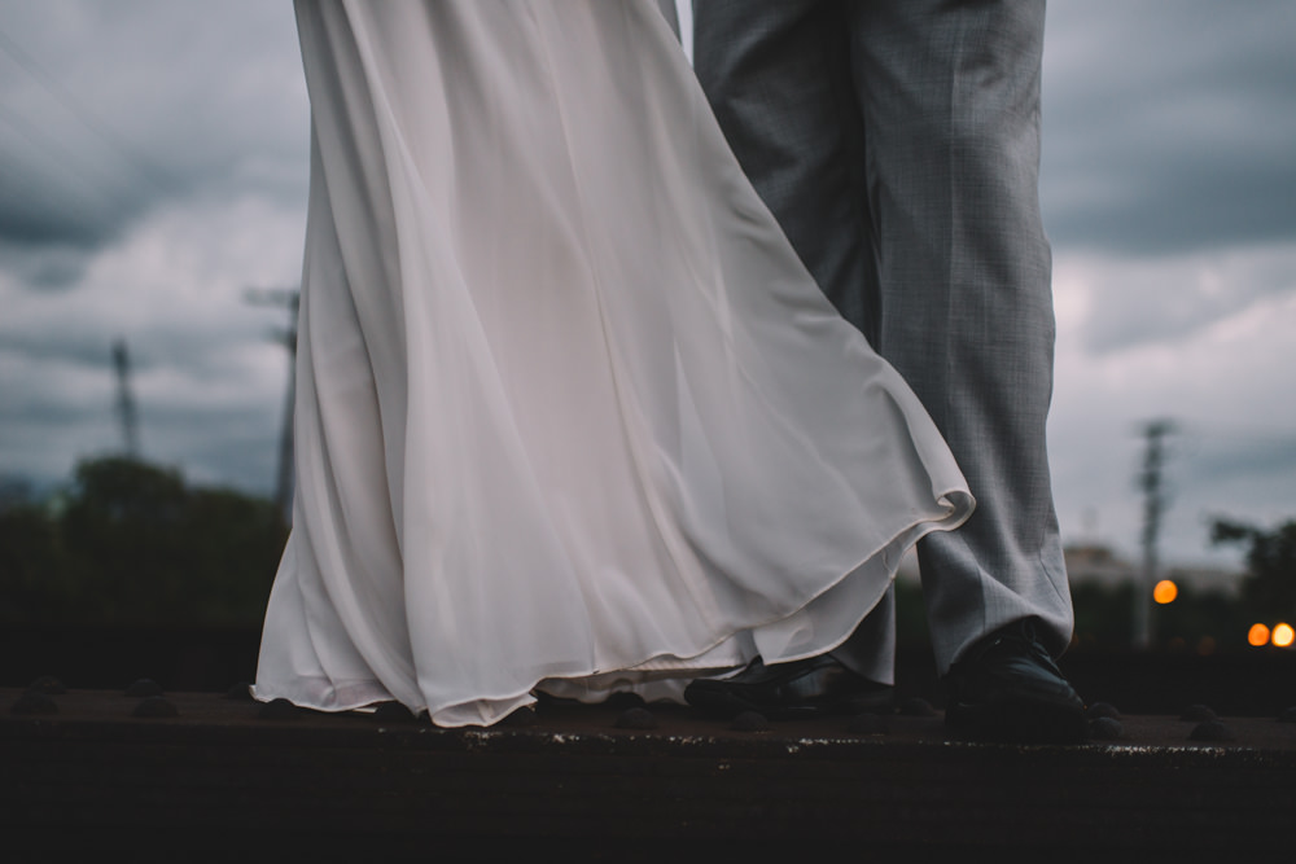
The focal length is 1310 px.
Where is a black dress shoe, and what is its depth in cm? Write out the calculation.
Position in the image: (791, 691)
Opposite edges: (684, 693), (892, 688)
Size in pixels = √((892 − 684)² + (693 − 688)²) = 208 px
Real size ≈ 28.0 cm
Depth = focal length × real size / size in pixels = 1310 × 28.0 / 208 = 176.3 cm
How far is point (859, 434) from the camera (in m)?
1.778
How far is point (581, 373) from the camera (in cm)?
178.7
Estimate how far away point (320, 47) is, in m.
1.778
